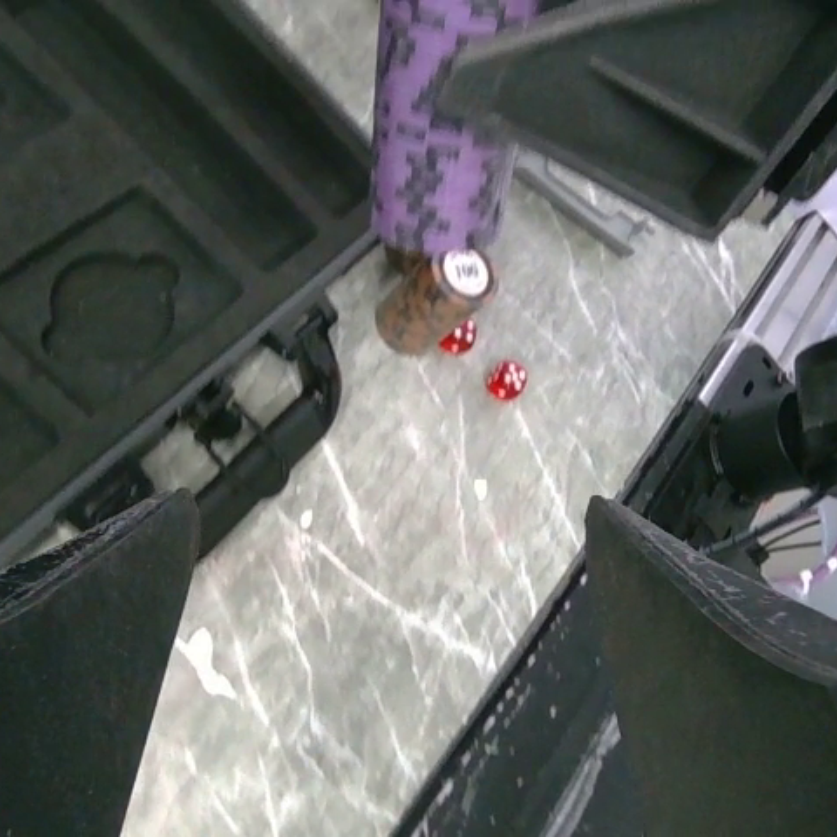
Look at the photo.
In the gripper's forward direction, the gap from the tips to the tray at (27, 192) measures 19 centimeters.
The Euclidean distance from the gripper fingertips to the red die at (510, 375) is 31 centimeters.
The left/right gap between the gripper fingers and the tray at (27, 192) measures 16 centimeters left.
